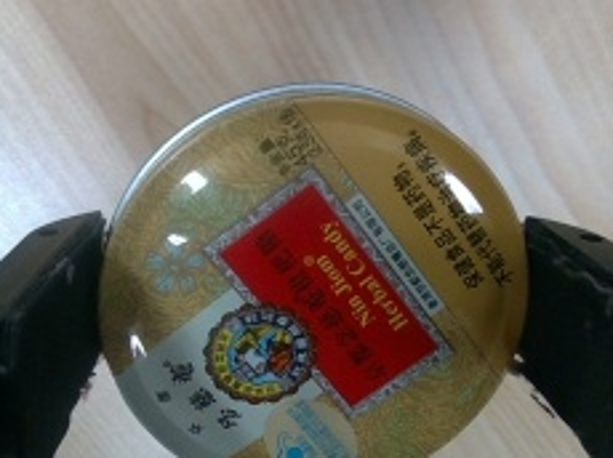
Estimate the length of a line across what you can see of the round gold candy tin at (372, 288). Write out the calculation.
Actual size ≈ 6.5 cm
Opposite edges: (102, 288), (526, 288)
Size in the image = 526 - 102 = 424 px
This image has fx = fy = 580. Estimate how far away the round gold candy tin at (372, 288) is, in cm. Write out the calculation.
Depth = focal length * actual size / size in the image = 580 * 6.5 / 424 = 8.9 cm
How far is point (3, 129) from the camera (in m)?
0.188
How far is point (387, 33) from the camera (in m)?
0.200
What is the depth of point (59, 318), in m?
0.079
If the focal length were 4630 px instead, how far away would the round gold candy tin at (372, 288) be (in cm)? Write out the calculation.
Depth = focal length * actual size / size in the image = 4630 * 6.5 / 424 = 71.0 cm
